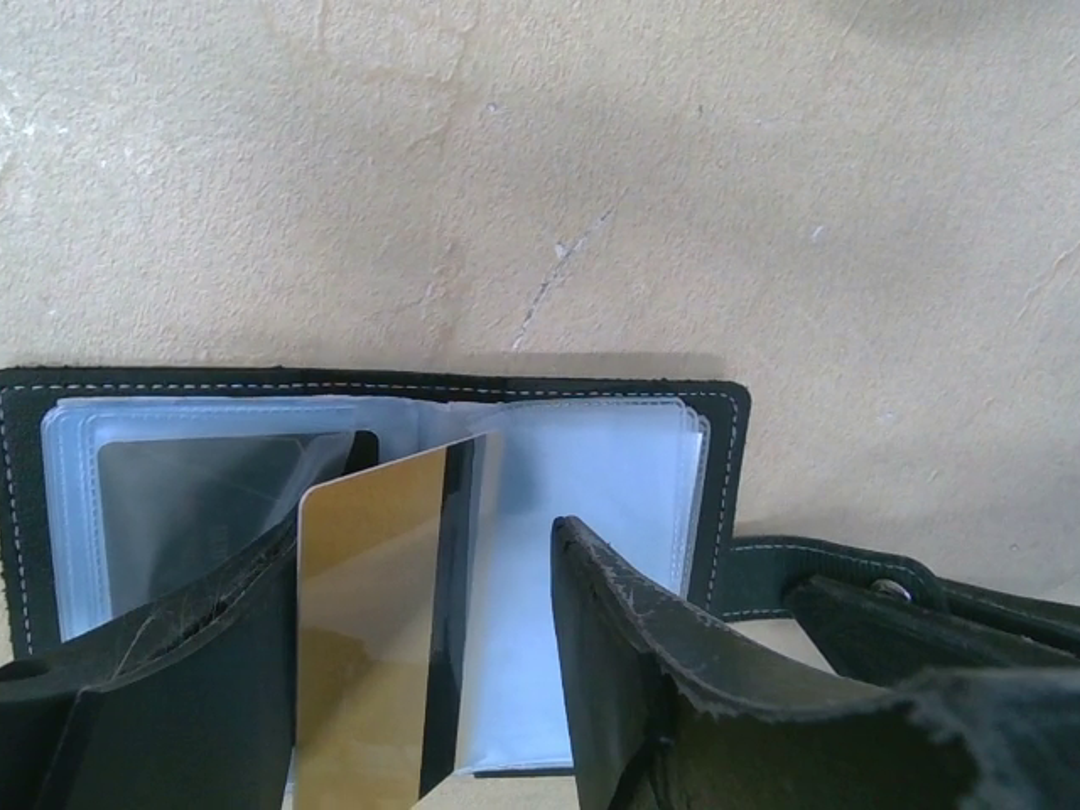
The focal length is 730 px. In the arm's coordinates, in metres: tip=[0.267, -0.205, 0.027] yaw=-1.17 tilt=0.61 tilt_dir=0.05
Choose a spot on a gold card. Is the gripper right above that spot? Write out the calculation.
Gold card: pixel (370, 642)
Where the gripper would land: (433, 534)
Gap right in the picture ≈ -0.015 m
Gap up in the picture ≈ -0.012 m
Picture right, in the arm's axes = (cos(yaw), sin(yaw)) = (cos(-1.17), sin(-1.17)) = (0.390, -0.921)
Picture up, in the arm's axes = (-sin(yaw), cos(yaw)) = (0.921, 0.390)
Move = gap right × picture right + gap up × picture up = -0.015 × (0.390, -0.921) + (-0.012) × (0.921, 0.390) = (-0.017, 0.009) m
Target = tip + move = (0.267, -0.205) + (-0.017, 0.009) = (0.250, -0.196) m
Distance to move = √((-0.017)² + 0.009²) = 0.019 m
Lined up (within 0.02 m)? 0.019 < 0.02, so yes
